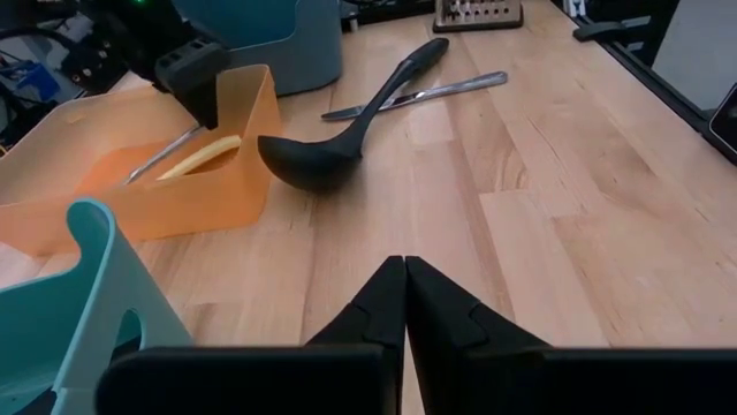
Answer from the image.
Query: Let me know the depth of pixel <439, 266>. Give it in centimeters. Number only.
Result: 27.1
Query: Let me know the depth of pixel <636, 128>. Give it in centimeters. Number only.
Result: 34.4
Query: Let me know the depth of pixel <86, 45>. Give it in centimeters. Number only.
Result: 30.8
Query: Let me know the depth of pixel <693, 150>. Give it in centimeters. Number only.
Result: 31.2
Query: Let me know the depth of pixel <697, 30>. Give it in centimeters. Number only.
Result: 225.2
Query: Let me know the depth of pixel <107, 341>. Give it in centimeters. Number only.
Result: 15.2
